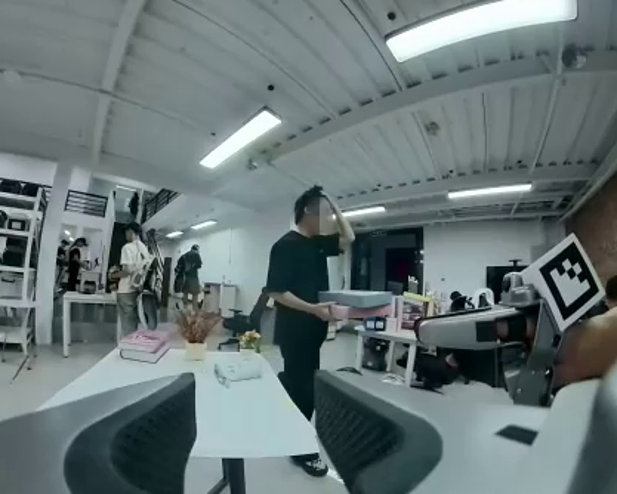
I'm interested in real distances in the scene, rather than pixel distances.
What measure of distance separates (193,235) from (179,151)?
8.074 ft

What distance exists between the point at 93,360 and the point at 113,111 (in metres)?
2.883

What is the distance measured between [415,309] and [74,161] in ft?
14.754

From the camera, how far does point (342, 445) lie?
2.77 inches

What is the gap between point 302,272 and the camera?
1226mm

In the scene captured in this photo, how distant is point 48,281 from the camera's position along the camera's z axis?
160.3cm

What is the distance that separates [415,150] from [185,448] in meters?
3.279

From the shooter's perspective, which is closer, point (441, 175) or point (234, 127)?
point (234, 127)

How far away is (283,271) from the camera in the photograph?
3.944 feet

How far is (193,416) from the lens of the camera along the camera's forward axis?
69mm

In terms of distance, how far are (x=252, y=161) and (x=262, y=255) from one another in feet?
6.683

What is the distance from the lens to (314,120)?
228.3 cm

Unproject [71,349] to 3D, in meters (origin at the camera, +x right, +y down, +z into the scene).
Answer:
(-2.842, 1.250, 1.589)

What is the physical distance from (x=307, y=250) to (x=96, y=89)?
91.71 inches

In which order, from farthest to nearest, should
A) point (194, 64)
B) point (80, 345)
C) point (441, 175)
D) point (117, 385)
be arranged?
1. point (441, 175)
2. point (80, 345)
3. point (194, 64)
4. point (117, 385)

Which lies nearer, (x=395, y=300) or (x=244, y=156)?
(x=395, y=300)

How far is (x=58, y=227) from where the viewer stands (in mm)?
1782

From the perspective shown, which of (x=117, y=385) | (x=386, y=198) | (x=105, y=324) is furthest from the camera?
(x=386, y=198)

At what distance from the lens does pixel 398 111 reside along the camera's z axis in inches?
73.62

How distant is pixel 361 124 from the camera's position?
2.094m

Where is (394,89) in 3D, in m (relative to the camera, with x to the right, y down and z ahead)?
(0.826, -1.412, 1.837)

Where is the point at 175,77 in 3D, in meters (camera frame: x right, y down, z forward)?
(-1.081, -1.561, 1.513)

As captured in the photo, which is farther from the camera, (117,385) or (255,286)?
(255,286)
